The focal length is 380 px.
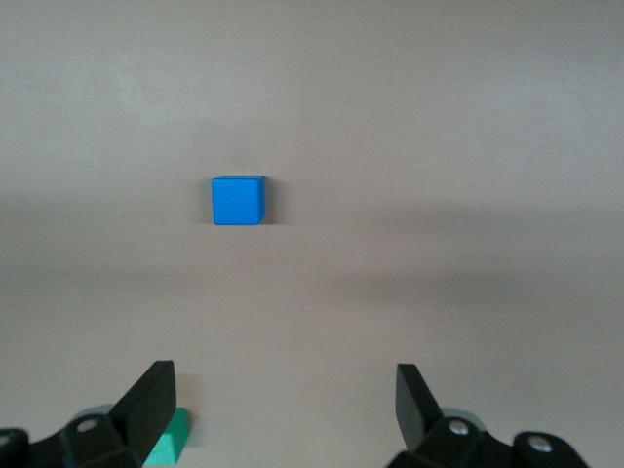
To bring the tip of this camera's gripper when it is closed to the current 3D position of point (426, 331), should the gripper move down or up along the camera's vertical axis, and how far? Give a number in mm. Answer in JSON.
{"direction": "down", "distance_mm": 64}

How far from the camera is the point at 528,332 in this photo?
1.578ft

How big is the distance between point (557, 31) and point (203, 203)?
431 mm

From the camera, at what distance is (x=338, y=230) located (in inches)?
17.78

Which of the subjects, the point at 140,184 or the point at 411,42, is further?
the point at 140,184

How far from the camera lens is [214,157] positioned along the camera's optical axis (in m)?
0.433

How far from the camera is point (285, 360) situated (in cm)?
49.5

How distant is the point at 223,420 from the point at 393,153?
16.56 inches

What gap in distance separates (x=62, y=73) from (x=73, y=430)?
0.442 meters

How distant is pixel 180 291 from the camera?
1.552 feet

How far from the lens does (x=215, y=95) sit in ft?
1.366

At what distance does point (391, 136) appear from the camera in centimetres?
42.5

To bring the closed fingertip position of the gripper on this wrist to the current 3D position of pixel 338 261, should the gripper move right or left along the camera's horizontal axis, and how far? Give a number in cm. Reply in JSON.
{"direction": "right", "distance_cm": 4.0}

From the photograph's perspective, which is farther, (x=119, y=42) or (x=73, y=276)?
(x=73, y=276)

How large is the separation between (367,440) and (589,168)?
44.8 cm

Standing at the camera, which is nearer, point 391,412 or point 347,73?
point 347,73

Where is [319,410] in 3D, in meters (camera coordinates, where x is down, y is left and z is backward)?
(0.240, -0.007, -0.513)

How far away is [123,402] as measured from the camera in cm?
11.6

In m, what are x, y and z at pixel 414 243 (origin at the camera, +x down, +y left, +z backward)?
(0.009, -0.121, -0.454)

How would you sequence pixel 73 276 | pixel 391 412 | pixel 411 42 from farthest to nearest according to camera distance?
pixel 391 412
pixel 73 276
pixel 411 42

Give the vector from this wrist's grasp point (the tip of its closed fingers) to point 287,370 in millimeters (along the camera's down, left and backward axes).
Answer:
(118, 25, -335)

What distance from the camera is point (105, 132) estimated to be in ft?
1.400

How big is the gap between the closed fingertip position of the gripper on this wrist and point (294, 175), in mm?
302

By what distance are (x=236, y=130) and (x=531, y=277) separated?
397 millimetres

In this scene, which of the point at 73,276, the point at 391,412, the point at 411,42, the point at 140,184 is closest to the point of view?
the point at 411,42

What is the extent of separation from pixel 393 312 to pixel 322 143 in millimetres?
226

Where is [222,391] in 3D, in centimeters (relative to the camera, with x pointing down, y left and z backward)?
(21.1, 12.4, -50.8)
